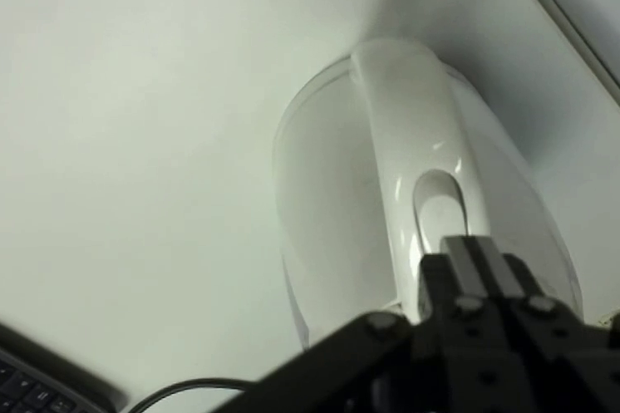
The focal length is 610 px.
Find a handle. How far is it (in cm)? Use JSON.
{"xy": [425, 159], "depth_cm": 20.7}
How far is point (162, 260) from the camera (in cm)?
46.9
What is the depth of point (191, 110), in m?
0.41
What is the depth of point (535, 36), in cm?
40.4
